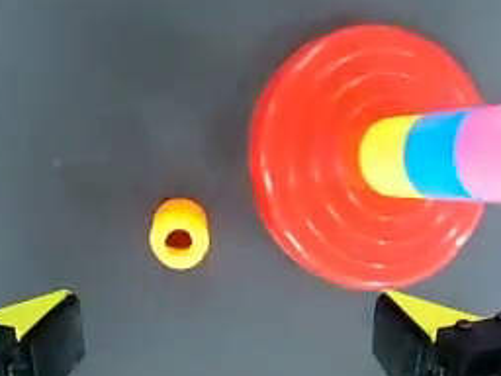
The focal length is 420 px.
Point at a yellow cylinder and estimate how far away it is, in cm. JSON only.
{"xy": [179, 226], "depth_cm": 19.3}
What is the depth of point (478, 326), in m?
0.074
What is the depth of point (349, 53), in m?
0.239
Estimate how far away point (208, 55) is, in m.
0.250
